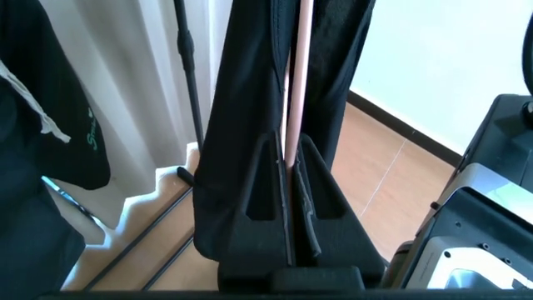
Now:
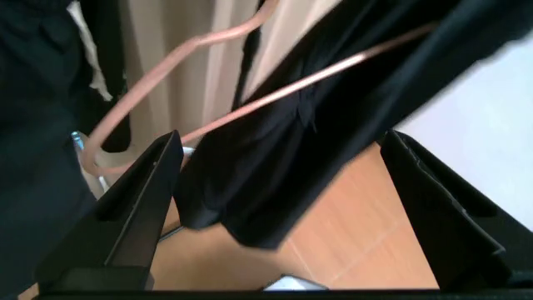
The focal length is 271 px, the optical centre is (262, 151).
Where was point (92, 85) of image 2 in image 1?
[43, 131]
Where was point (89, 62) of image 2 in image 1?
[34, 109]
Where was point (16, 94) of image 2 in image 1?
out of view
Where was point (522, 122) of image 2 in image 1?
[463, 37]
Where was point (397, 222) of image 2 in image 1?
[389, 167]
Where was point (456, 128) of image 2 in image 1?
[411, 63]
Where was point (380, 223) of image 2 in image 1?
[373, 174]
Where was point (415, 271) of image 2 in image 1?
[419, 205]
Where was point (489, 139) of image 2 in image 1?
[442, 62]
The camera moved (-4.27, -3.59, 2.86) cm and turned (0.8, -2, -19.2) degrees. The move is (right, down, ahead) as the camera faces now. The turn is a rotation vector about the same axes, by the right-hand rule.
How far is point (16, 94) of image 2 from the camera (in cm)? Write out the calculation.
Match in image 1: out of view, so can't triangulate
Depth by eye ≈ 24.4 cm
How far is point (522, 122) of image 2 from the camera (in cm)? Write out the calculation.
Match in image 1: (463, 37)
Lens distortion: too large to triangulate
Depth by eye ≈ 101.0 cm
